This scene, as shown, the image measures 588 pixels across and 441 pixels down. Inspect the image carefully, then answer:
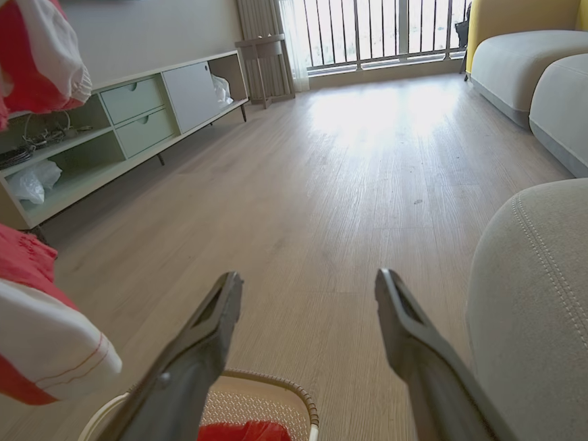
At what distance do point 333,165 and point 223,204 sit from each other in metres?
0.528

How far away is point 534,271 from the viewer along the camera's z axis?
1.083 ft

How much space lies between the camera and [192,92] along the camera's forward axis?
1.895 meters

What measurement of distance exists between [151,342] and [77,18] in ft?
5.462

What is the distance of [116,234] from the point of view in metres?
1.325

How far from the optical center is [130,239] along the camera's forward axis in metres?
1.261

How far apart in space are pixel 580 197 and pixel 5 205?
144.1 cm

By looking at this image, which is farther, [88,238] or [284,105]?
[284,105]

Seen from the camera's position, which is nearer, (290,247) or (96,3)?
(290,247)

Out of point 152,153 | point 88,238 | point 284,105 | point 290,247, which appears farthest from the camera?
point 284,105

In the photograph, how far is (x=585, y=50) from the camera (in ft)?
3.861

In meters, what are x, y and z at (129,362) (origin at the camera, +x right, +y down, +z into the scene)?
(-0.362, 0.314, 0.736)

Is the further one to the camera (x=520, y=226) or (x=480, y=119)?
(x=480, y=119)

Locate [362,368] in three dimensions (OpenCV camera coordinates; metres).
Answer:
(0.129, 0.279, 0.621)

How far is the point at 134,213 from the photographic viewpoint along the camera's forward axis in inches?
57.49

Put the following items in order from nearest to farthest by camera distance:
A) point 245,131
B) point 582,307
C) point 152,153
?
point 582,307, point 152,153, point 245,131

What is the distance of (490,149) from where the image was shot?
1360 millimetres

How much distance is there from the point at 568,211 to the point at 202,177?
1.547 metres

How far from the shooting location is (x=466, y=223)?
3.148 ft

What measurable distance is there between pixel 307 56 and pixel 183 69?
182.2 centimetres

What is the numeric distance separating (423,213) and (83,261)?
1166mm

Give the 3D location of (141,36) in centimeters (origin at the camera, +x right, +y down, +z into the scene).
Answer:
(-89.8, -108.3, 199.2)

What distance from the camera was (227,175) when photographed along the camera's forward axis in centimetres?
164.1
